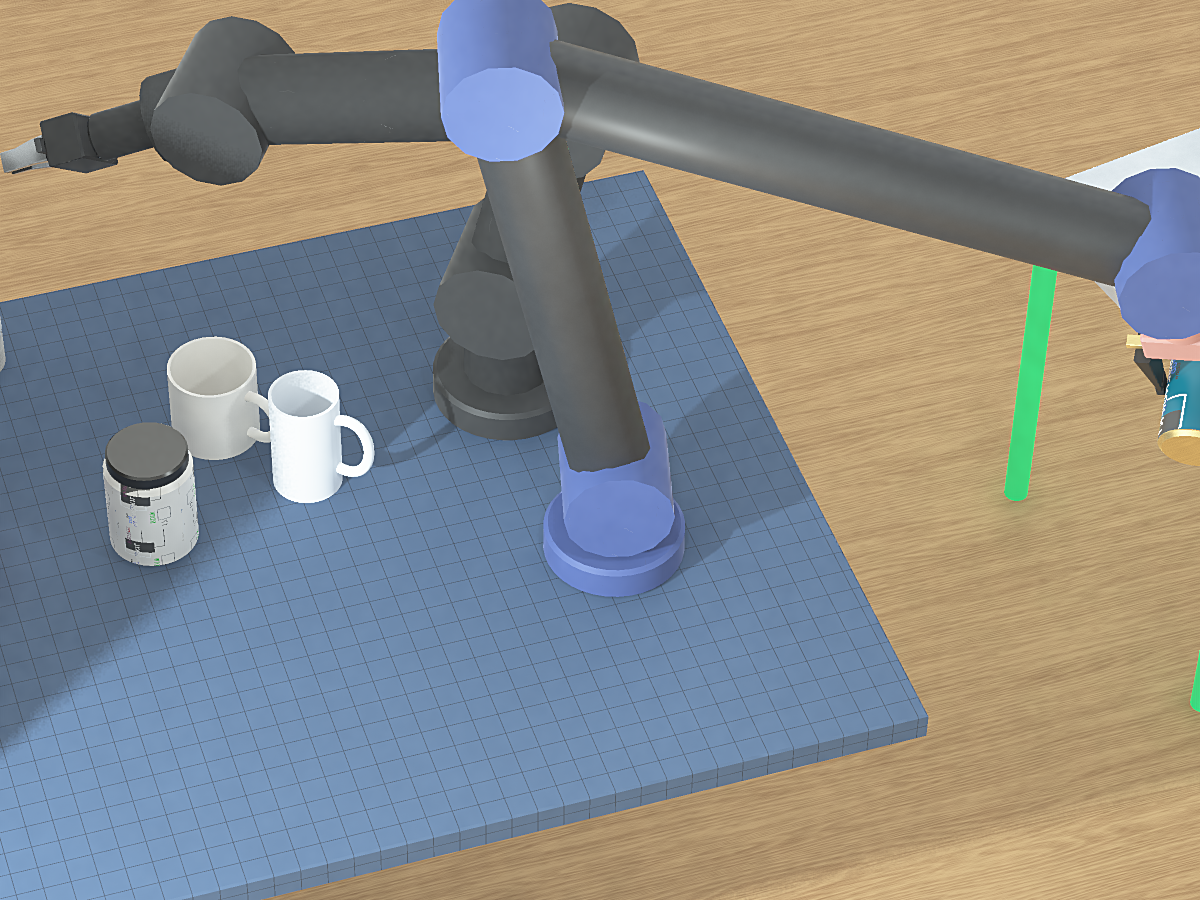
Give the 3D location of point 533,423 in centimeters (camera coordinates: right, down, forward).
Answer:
(-6.3, -2.5, 364.8)

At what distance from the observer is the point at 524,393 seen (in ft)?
12.001

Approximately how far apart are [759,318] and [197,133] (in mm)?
1337

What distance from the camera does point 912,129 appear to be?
198.23 inches

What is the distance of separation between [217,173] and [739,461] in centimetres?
56.3

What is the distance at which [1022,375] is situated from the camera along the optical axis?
4.413 meters

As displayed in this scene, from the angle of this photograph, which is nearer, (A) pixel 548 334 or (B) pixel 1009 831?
(A) pixel 548 334

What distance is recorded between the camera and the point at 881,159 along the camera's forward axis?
3177mm

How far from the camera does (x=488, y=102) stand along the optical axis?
310.9 centimetres

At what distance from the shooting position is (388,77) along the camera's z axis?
11.406ft

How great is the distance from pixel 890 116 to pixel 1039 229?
1870 mm

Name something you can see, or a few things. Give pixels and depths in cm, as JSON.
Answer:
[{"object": "jar", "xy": [150, 494], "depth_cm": 346.6}]

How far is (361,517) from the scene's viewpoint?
358.6cm

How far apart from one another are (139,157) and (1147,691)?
1519mm

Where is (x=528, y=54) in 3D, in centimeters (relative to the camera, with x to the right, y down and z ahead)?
(-5.8, -32.0, 310.6)

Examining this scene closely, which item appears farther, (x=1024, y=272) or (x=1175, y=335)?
(x=1024, y=272)

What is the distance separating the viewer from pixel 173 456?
11.403 ft

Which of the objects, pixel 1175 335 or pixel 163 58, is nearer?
pixel 1175 335
